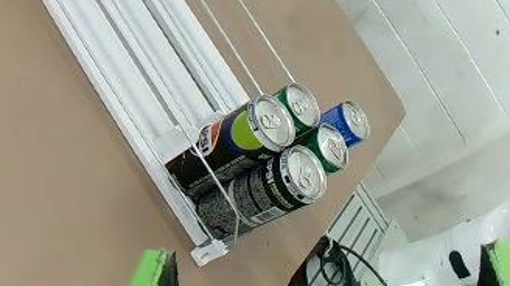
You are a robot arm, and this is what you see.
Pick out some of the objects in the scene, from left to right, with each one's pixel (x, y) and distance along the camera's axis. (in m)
black soda can: [261, 128], 0.500 m
black soda can: [294, 179], 0.499 m
green soda can: [300, 103], 0.569 m
green soda can: [330, 146], 0.573 m
blue soda can: [349, 118], 0.633 m

